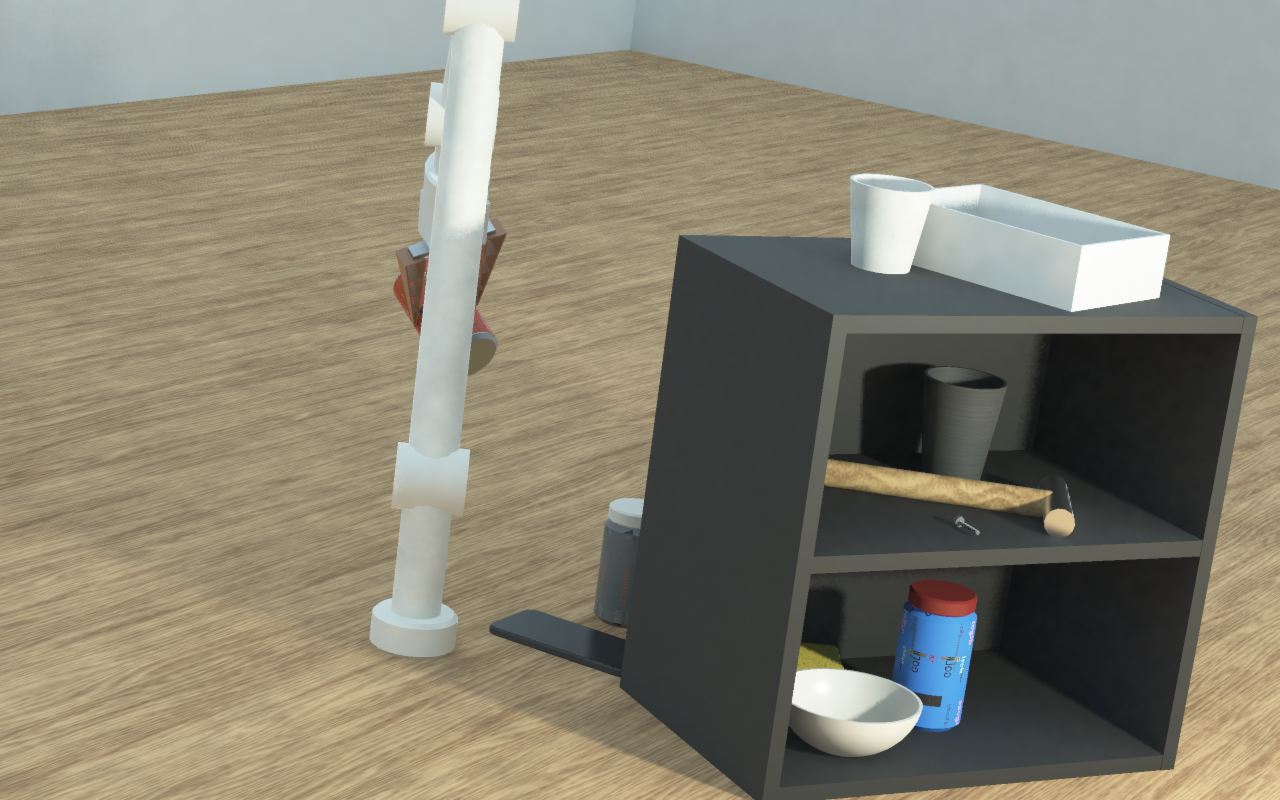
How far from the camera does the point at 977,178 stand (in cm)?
557.4

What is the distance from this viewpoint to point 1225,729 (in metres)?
2.77

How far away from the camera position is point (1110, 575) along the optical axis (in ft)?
8.89

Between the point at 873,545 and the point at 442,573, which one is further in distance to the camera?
the point at 442,573

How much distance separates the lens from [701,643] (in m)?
2.54

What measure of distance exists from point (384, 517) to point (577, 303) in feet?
3.65

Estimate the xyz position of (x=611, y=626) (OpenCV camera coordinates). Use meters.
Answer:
(-0.028, 0.222, 2.838)

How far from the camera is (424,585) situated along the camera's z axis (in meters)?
2.68

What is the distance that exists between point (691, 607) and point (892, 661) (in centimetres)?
32.1

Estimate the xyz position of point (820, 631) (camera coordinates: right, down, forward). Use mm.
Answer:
(173, 221, 2766)

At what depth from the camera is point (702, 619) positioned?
253.8 cm

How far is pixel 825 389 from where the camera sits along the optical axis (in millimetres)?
2357

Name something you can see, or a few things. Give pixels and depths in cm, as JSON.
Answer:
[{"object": "hammer", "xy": [960, 492], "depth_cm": 258.4}, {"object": "cup", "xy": [959, 420], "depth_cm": 262.9}]

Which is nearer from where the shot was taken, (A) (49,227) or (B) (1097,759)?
(B) (1097,759)

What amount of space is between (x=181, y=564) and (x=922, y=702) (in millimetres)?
756

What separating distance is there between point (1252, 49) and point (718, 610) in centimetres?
367.4

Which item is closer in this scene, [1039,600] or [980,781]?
[980,781]

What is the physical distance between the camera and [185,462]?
3180 mm
